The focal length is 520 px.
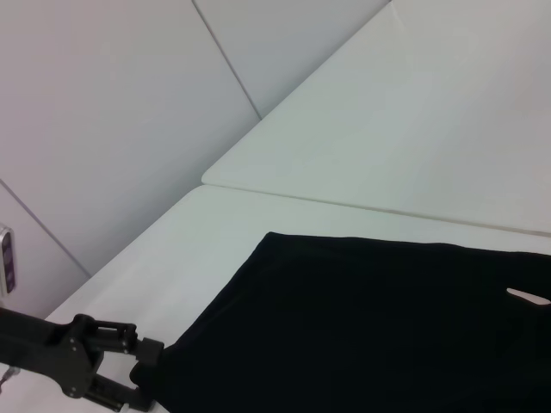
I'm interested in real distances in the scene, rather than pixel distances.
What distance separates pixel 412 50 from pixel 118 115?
471 millimetres

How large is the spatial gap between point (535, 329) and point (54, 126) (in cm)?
67.2

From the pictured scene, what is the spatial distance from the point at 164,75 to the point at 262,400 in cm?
58.1

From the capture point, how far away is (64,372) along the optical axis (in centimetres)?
46.6

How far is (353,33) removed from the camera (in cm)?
104.1

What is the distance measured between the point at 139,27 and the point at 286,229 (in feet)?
1.37

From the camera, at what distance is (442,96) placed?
66.4cm

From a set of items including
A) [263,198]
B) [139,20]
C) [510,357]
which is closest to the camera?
[510,357]

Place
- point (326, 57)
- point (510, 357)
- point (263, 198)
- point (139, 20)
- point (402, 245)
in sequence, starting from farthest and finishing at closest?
point (326, 57), point (139, 20), point (263, 198), point (402, 245), point (510, 357)

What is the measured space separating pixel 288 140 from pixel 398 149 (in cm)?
21.8

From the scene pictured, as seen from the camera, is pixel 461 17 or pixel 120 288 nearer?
pixel 120 288

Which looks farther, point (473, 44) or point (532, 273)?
point (473, 44)

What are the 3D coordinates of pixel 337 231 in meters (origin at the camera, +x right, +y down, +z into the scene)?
(0.060, 0.024, 0.546)

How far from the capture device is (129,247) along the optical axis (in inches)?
30.67

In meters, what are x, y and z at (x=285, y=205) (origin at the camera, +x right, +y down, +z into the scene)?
(0.006, -0.003, 0.645)

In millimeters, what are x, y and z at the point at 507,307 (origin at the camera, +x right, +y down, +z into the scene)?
(159, 70, 370)

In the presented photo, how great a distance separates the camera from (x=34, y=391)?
599 millimetres

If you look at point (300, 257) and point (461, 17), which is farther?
point (461, 17)

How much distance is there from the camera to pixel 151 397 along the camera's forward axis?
1.577 ft

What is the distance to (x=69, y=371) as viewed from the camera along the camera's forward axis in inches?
18.30

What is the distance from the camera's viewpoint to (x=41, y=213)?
77.7cm

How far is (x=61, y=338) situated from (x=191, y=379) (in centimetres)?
11.9

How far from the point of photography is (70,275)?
821 millimetres
